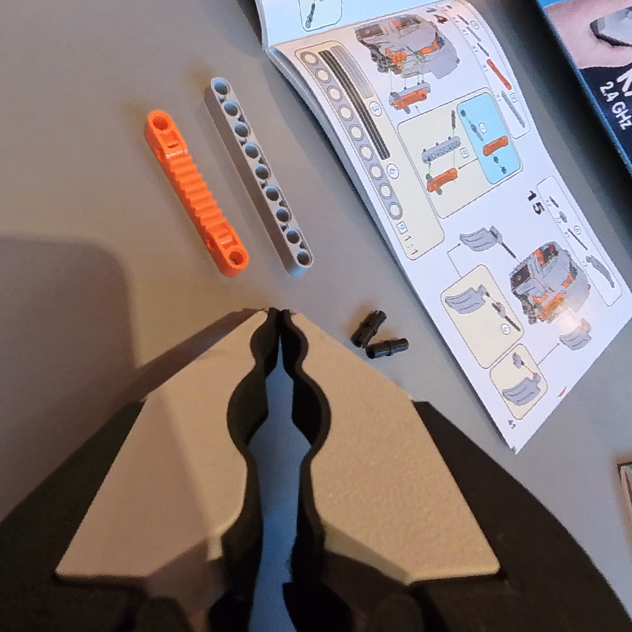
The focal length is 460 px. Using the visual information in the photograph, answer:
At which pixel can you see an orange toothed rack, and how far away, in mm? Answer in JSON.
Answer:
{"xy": [196, 192], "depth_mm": 148}

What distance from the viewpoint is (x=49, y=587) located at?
2.26 inches

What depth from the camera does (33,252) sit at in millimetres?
126

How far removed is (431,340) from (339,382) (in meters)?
0.092

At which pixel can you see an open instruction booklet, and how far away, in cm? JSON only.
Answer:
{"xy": [409, 91], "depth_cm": 20.6}

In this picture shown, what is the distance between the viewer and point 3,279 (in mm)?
120

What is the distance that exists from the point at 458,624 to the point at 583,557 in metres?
0.023

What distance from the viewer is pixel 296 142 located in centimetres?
18.1

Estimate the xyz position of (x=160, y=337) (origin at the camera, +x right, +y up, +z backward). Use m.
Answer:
(-0.047, -0.008, -0.135)

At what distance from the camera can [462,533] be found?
0.225 feet

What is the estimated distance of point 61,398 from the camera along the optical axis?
118mm

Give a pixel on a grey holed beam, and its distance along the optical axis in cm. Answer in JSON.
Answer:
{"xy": [260, 174], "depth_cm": 16.5}

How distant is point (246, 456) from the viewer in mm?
81

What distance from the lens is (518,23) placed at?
0.276 metres

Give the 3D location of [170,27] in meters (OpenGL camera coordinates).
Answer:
(-0.052, 0.099, -0.169)
